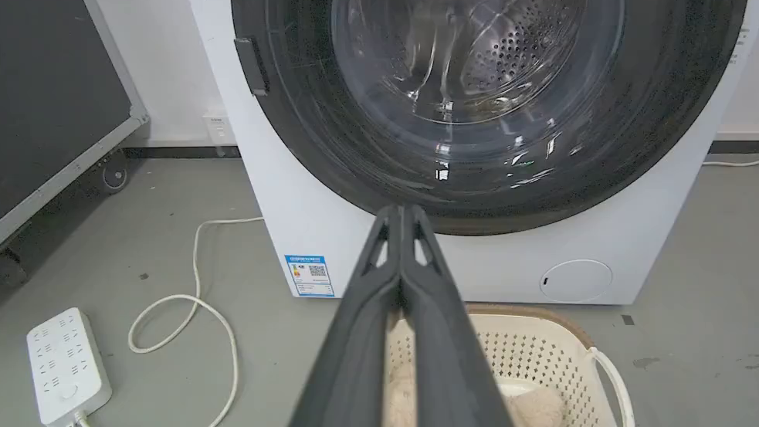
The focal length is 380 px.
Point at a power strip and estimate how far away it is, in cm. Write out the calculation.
Pixel: (72, 388)
Edge pixels: (34, 383), (101, 360)
Size in the image = √((101 - 34)² + (383 - 360)²) = 71 px
Physical size ≈ 11.2 cm
Depth = focal length × physical size / size in the image = 380 × 11.2 / 71 = 59.9 cm
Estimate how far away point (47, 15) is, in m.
0.809
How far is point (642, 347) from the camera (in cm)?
61.5
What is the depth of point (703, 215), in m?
0.852
